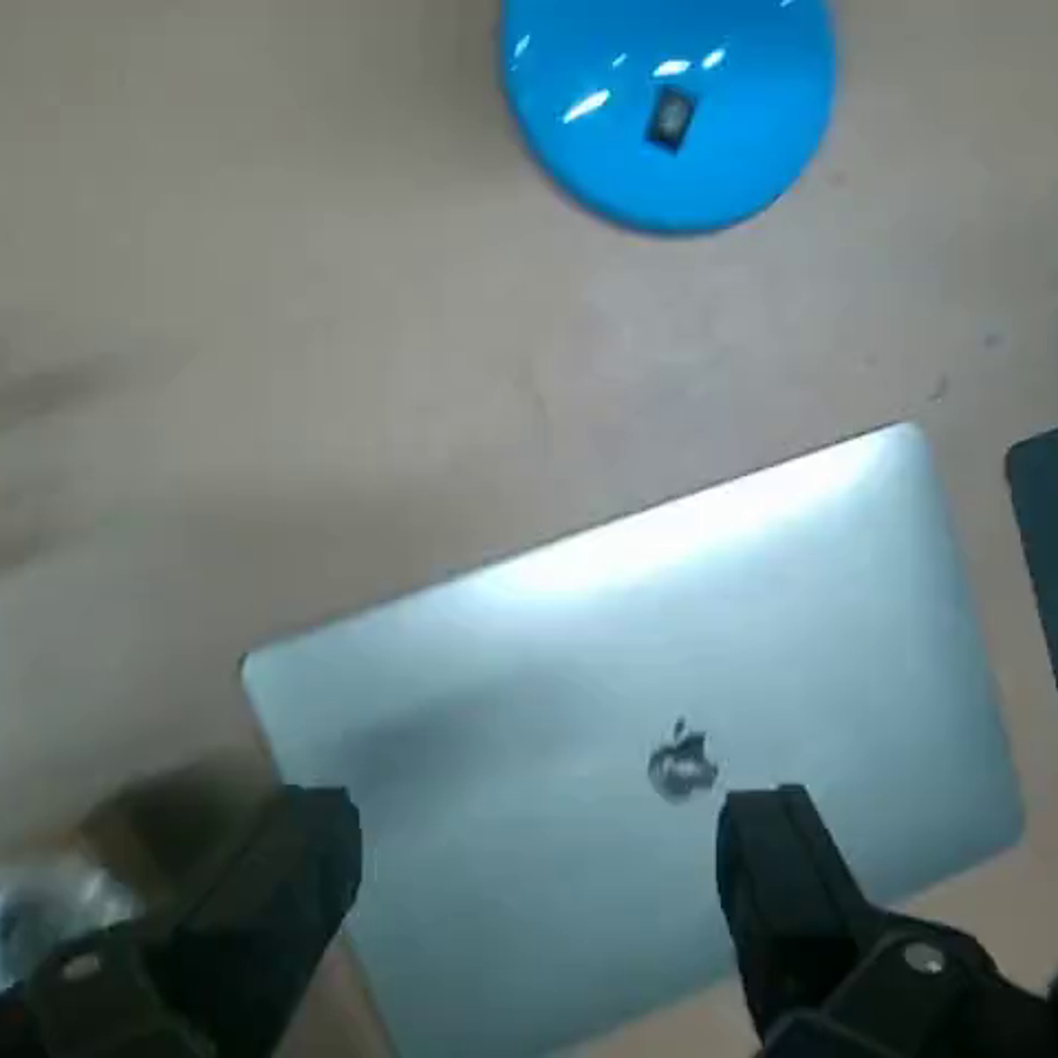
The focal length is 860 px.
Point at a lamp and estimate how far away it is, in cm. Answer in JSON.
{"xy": [664, 98], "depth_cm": 31.4}
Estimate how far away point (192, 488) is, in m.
0.327
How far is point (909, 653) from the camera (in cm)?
39.0
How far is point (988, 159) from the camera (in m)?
0.382
